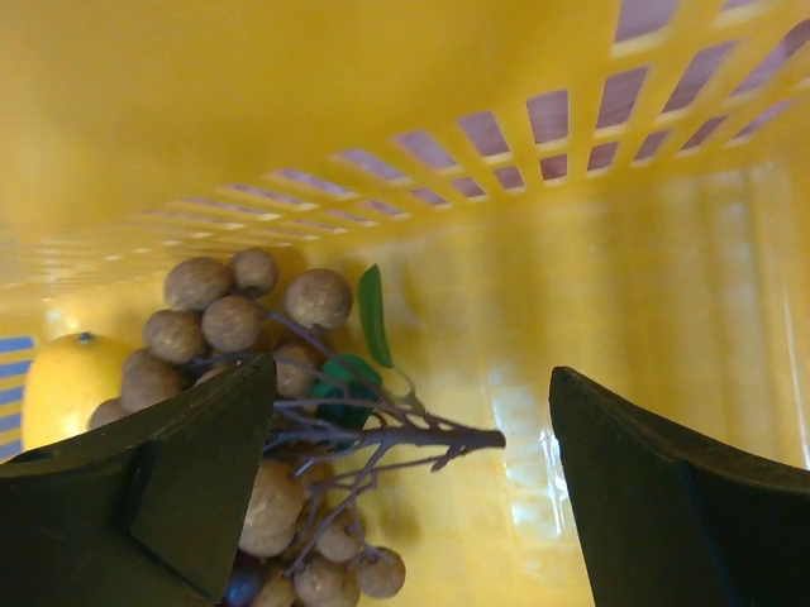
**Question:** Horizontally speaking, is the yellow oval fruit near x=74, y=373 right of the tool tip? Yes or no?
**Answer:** No

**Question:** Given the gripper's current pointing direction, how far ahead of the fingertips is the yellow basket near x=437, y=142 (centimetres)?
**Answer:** 1.9 cm

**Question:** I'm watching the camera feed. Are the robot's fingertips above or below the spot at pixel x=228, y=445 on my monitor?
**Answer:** Above

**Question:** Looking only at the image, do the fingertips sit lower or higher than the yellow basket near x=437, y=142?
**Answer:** Lower

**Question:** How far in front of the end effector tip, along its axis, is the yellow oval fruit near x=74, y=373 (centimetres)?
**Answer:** 3.5 cm

